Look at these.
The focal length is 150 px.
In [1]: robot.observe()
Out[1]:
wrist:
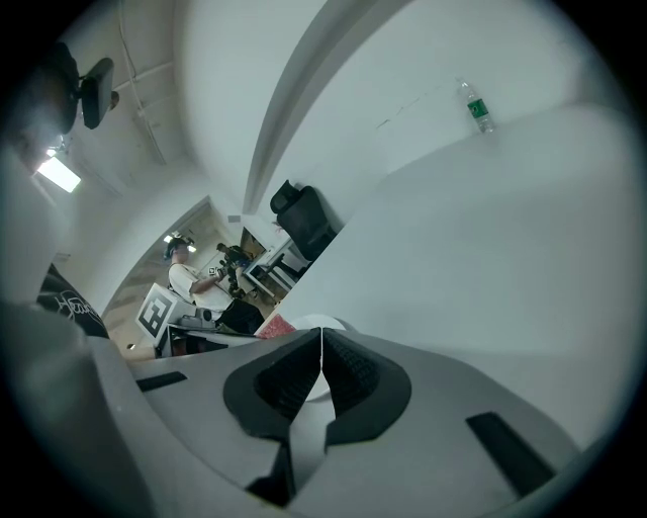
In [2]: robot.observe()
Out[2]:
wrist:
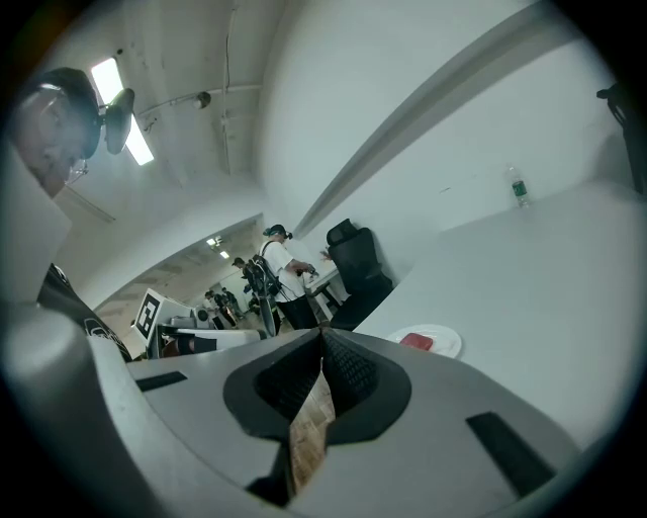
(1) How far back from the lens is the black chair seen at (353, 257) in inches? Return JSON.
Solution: {"result_in": 54.9}
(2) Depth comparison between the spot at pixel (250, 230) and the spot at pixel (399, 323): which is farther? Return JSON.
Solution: {"result": "spot at pixel (250, 230)"}
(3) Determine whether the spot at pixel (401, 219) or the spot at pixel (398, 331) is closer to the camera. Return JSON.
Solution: {"result": "spot at pixel (398, 331)"}
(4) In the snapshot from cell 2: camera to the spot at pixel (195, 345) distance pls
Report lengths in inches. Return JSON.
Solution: {"result_in": 4.5}
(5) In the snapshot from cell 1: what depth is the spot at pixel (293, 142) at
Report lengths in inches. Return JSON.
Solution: {"result_in": 34.9}
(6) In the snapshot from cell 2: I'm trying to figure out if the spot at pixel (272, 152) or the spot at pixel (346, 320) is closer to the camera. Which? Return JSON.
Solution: {"result": "spot at pixel (346, 320)"}
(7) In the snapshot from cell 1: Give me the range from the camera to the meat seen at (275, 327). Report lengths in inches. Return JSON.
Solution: {"result_in": 7.4}
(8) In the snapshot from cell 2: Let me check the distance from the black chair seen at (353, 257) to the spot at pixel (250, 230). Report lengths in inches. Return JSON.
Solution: {"result_in": 160.0}
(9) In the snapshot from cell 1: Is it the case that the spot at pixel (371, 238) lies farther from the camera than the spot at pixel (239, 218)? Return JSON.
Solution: {"result": false}
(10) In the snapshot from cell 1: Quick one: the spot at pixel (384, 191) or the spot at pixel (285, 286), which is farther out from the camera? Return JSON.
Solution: {"result": "spot at pixel (285, 286)"}
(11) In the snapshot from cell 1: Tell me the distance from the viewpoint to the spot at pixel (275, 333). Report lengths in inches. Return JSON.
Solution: {"result_in": 7.3}
